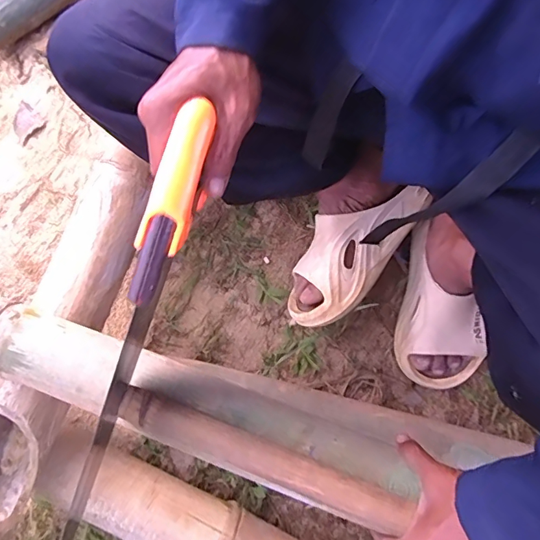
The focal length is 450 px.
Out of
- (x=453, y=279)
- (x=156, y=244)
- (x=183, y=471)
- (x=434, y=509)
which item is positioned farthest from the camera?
(x=183, y=471)

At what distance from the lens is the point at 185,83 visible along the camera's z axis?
0.282m

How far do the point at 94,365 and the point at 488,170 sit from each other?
0.379 m

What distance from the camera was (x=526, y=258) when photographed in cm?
38.8

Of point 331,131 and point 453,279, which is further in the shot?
point 453,279

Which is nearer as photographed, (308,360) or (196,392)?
(196,392)

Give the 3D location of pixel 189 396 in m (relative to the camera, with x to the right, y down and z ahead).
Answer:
(-0.077, 0.117, 0.428)

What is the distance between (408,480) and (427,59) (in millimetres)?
351

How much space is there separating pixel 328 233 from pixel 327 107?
0.677ft

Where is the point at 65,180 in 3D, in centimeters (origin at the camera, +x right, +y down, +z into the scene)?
(-31.6, -13.9, 65.3)

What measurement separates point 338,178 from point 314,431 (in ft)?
0.982

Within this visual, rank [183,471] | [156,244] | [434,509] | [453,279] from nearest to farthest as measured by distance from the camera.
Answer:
[156,244]
[434,509]
[453,279]
[183,471]

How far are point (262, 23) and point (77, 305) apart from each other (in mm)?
364

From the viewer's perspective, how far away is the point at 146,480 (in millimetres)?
560

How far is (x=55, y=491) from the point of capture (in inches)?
20.96

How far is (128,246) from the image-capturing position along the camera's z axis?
1.773ft

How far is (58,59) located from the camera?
16.50 inches

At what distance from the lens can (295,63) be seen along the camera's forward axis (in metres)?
0.388

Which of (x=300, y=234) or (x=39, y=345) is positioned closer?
(x=39, y=345)

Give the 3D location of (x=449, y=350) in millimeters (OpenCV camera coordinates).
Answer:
(229, 100, 617)

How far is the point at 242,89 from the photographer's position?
293 mm

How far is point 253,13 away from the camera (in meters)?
0.294

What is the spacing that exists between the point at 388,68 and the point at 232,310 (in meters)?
0.444
